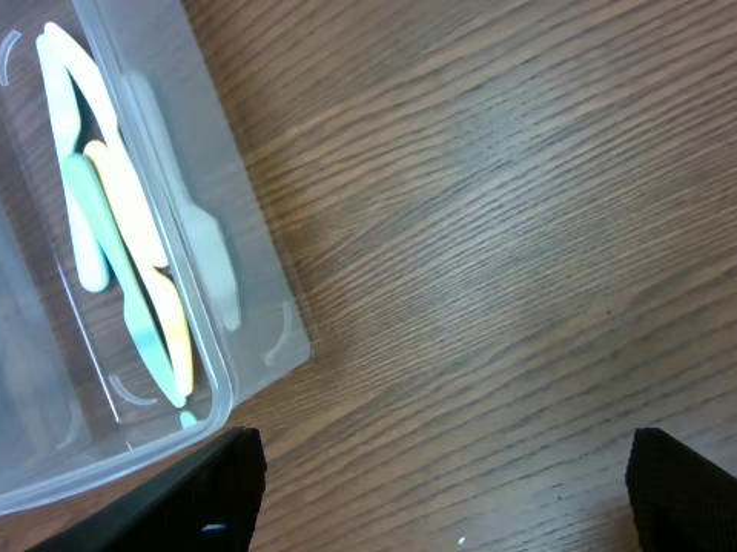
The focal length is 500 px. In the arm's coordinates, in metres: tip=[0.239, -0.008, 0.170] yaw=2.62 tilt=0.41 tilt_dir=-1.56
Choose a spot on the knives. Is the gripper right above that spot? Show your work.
Knives: pixel (120, 230)
Going straight down, the gripper lands at: (511, 314)
Gap right in the image ≈ -0.249 m
Gap up in the image ≈ 0.045 m
Image right, in the arm's axes = (cos(yaw), sin(yaw)) = (cos(2.62), sin(2.62)) = (-0.867, 0.498)
Image up, in the arm's axes = (-sin(yaw), cos(yaw)) = (-0.498, -0.867)
Move = gap right × image right + gap up × image up = -0.249 × (-0.867, 0.498) + 0.045 × (-0.498, -0.867) = (0.193, -0.163) m
New position = tip + move = (0.239, -0.008) + (0.193, -0.163) = (0.432, -0.171) m
Distance to move = √(0.193² + (-0.163)²) = 0.253 m
Lined up (within 0.02 m)? 0.253 ≥ 0.02, so no
